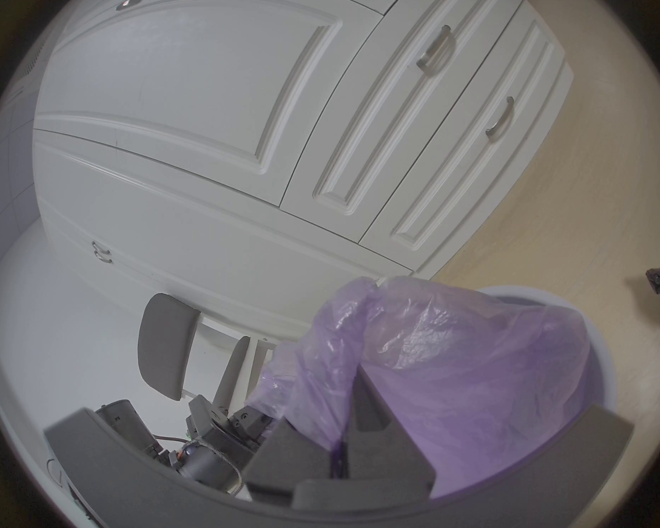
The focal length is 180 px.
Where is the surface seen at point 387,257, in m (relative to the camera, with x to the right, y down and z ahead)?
(0.137, -0.015, 0.428)

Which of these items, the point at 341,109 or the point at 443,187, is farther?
the point at 443,187

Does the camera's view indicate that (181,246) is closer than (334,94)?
No

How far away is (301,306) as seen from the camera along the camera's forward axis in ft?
1.76

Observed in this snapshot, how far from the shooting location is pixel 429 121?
24.3 centimetres

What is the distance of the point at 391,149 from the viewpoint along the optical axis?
28.0 cm

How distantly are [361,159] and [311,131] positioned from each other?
0.10 meters

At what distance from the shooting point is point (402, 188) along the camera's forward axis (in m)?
0.33

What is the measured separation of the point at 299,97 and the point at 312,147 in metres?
0.09

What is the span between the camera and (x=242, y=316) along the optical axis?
1.880 ft

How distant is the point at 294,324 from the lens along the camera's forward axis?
59.9 cm

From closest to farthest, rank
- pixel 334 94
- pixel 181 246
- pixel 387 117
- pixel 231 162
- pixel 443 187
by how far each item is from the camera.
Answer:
pixel 334 94 → pixel 387 117 → pixel 231 162 → pixel 443 187 → pixel 181 246

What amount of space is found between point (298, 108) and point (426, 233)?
35.6 centimetres

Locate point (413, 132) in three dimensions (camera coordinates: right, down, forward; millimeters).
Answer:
(143, -227, 258)

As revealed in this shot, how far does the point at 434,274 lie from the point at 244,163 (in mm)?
531

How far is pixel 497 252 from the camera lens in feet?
1.06

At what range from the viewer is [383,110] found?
0.784 feet

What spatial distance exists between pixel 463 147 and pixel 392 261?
11.58 inches

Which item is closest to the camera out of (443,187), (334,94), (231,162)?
(334,94)

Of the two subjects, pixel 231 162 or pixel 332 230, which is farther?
pixel 332 230

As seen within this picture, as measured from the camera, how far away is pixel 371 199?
33.9cm

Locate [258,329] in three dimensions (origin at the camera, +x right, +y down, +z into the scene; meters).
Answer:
(-0.258, 0.236, 0.621)

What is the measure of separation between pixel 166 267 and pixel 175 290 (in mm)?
103
